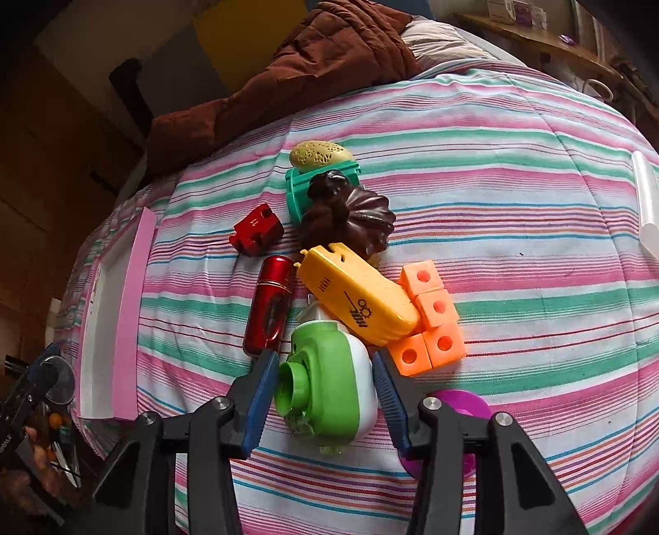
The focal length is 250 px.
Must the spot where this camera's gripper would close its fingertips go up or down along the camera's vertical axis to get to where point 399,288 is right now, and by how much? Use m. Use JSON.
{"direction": "up", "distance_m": 0.036}

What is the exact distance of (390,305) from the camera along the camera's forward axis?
4.76 inches

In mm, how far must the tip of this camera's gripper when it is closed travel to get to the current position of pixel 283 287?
62

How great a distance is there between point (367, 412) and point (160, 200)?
0.461 m

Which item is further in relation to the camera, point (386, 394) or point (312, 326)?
point (312, 326)

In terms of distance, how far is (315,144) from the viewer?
214mm

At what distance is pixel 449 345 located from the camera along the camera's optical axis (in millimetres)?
116

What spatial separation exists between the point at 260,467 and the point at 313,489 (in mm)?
40

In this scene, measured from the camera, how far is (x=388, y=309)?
0.120 m

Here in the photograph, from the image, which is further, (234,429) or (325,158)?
(325,158)

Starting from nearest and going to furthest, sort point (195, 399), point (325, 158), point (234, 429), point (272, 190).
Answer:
point (234, 429) → point (195, 399) → point (325, 158) → point (272, 190)

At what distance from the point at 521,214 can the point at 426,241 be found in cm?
8.6

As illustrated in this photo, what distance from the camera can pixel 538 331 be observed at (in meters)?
0.113

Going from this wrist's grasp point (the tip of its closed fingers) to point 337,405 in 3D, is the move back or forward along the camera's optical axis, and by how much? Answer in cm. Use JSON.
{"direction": "back", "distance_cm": 3.4}

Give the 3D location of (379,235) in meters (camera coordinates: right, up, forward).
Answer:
(0.033, 0.031, 0.147)

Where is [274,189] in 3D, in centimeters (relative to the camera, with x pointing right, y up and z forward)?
(-5.1, 10.1, 24.3)

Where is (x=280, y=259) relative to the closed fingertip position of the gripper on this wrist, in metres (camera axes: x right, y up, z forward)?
(-0.032, 0.056, 0.046)

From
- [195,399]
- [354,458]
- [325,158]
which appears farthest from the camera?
[325,158]

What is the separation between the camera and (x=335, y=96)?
28.7 centimetres

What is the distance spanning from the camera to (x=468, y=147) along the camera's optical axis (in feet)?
0.599

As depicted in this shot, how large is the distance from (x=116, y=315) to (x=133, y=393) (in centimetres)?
14.7

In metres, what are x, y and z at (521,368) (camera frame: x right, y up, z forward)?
(0.116, -0.048, 0.110)

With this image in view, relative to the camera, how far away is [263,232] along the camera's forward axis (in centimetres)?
20.2

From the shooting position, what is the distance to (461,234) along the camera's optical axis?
159 millimetres

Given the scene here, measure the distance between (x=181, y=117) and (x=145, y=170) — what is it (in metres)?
0.661

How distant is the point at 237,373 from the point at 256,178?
0.688 feet

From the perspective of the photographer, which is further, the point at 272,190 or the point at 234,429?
the point at 272,190
